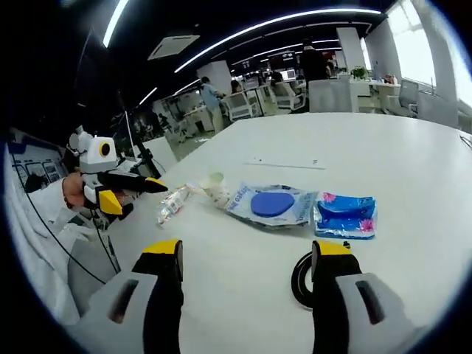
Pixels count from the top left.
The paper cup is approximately 5.1cm in width.
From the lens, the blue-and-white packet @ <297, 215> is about 28.4cm away.
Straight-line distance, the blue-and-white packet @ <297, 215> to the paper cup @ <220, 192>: 19.2cm.
